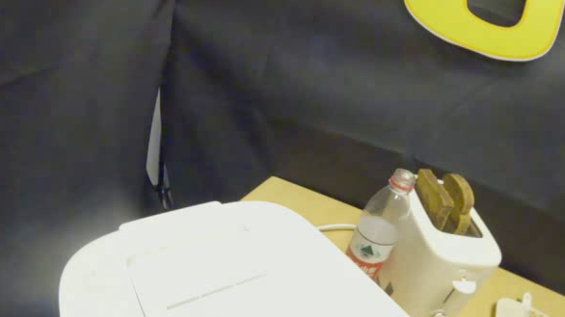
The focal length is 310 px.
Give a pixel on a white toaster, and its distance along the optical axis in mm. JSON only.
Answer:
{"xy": [439, 260], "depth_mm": 344}

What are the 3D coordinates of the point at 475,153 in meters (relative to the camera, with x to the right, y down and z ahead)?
(0.374, -0.033, 0.525)

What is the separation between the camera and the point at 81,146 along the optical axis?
1.979 ft

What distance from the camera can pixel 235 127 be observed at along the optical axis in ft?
2.507

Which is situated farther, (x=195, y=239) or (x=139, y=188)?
(x=139, y=188)

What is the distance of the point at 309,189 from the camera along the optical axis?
754 millimetres

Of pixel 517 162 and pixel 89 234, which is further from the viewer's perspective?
pixel 89 234

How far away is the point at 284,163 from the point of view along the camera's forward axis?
74.0cm

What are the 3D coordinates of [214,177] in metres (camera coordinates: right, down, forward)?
(-0.193, 0.056, 0.864)

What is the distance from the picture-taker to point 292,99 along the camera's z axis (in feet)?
2.183

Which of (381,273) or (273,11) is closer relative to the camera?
(381,273)

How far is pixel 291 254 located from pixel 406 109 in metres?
0.448

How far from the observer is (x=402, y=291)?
39.9 centimetres

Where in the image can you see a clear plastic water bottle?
(377, 231)

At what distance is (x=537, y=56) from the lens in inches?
15.78

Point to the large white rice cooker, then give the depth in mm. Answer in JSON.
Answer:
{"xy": [217, 308], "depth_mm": 182}

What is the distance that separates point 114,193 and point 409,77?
2.416 feet

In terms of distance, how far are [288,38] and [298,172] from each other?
1.171ft

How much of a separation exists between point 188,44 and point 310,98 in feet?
1.175

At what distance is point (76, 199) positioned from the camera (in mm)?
623
